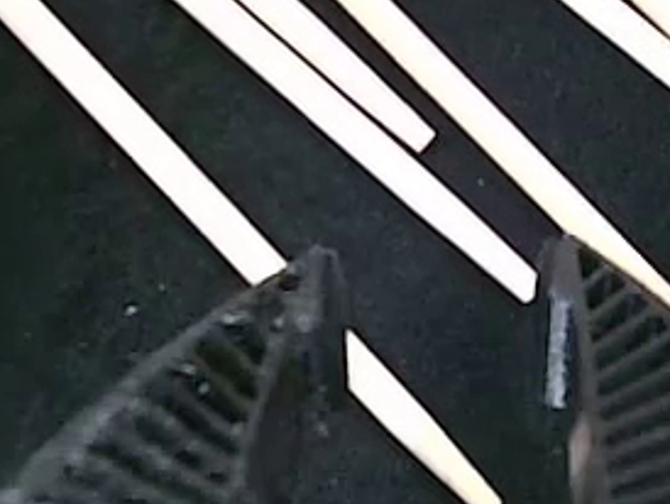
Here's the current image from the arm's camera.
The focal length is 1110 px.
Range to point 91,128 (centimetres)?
About 16.1 centimetres
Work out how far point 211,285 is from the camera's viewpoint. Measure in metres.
About 0.162 metres
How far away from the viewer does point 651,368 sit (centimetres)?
About 11.3 centimetres
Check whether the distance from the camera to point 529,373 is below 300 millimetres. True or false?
True
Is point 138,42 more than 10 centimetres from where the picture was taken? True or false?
True
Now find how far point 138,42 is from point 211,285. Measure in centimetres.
About 3.7 centimetres
